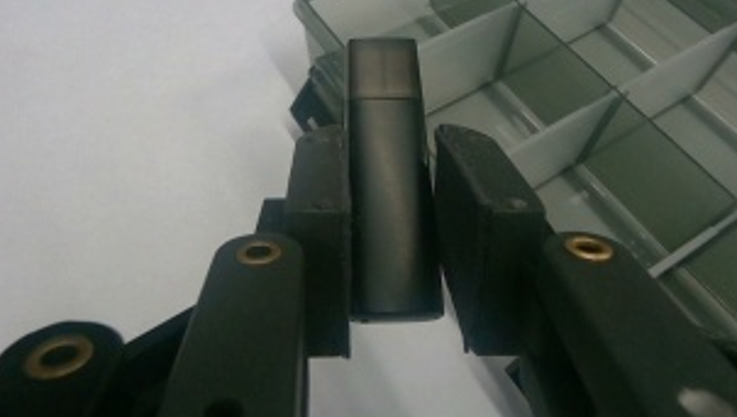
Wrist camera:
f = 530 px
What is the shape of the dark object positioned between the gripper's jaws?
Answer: An elongated rectangular block
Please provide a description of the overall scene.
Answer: A black robotic gripper is positioned above a plain, pale surface, with a dark, elongated object between its two jaws. Behind it, towards the upper right, is a transparent container divided into several compartments.
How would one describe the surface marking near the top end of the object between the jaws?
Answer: A thin line running across it
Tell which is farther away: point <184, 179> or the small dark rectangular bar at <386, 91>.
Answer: point <184, 179>
